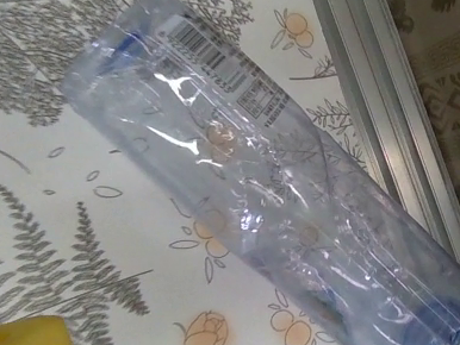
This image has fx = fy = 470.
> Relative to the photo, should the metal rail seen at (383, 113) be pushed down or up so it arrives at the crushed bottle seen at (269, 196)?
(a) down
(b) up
(a) down
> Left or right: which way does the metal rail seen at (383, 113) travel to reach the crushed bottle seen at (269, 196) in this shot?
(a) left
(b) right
(a) left
